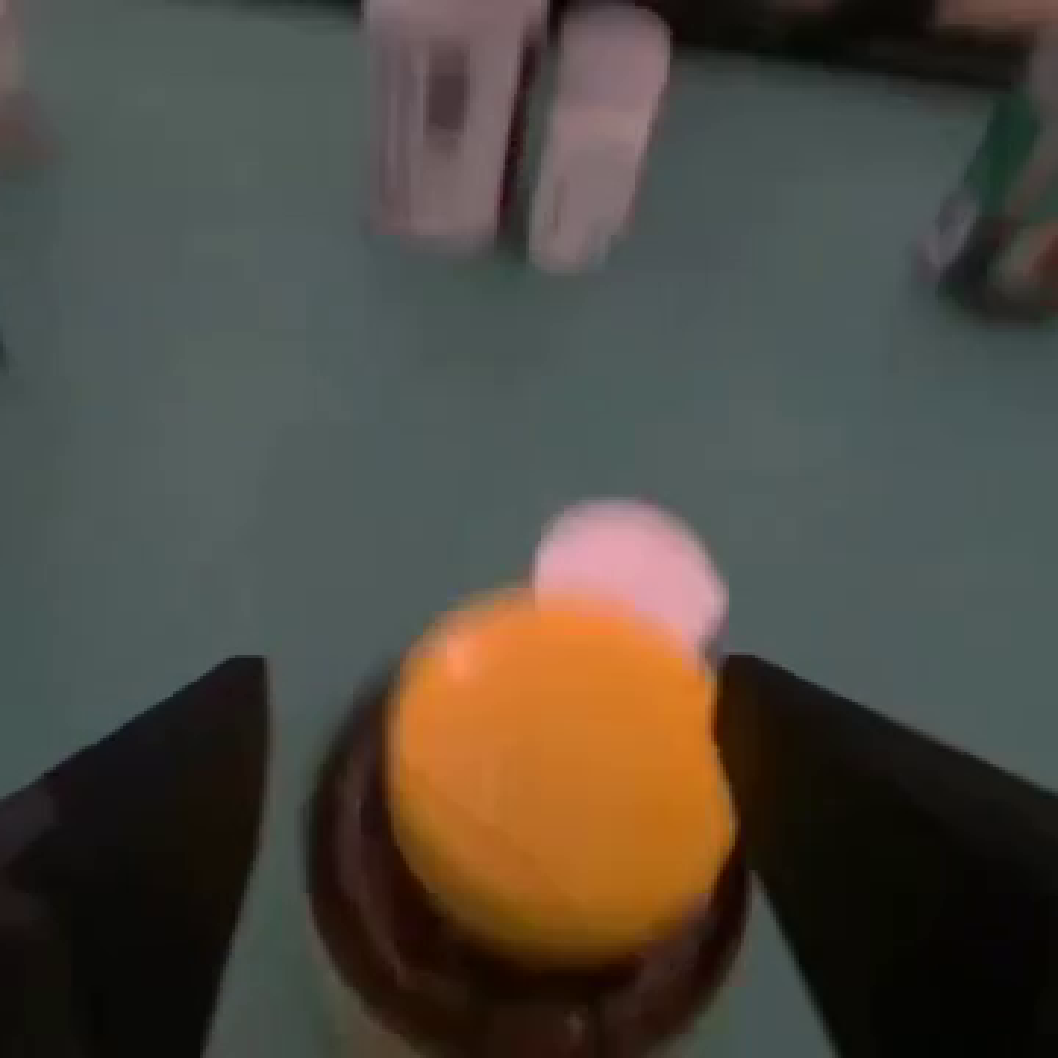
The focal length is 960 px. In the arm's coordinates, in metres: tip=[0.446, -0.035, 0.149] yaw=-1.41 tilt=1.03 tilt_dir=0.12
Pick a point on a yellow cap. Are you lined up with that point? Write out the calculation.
Yellow cap: pixel (562, 771)
Spot straight below the gripper: (474, 780)
Offset right in the picture ≈ 0.012 m
Offset up in the picture ≈ 0.002 m
Picture right, in the arm's axes = (cos(yaw), sin(yaw)) = (cos(-1.41), sin(-1.41)) = (0.160, -0.987)
Picture up, in the arm's axes = (-sin(yaw), cos(yaw)) = (0.987, 0.160)
Move = offset right · picture right + offset up · picture up = 0.012 · (0.160, -0.987) + 0.002 · (0.987, 0.160) = (0.004, -0.012) m
Target = tip + move = (0.446, -0.035) + (0.004, -0.012) = (0.450, -0.047) m
Distance to move = √(0.004² + (-0.012)²) = 0.013 m
Lined up (within 0.02 m)? 0.013 < 0.02, so yes
